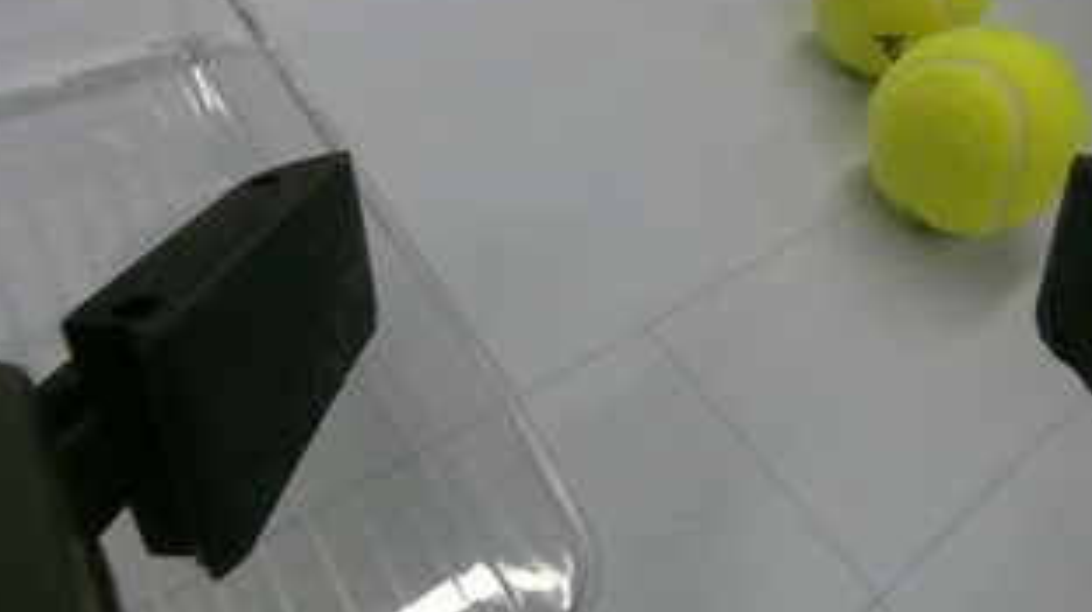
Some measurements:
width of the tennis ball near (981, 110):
62 millimeters
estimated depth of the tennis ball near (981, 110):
215 millimeters
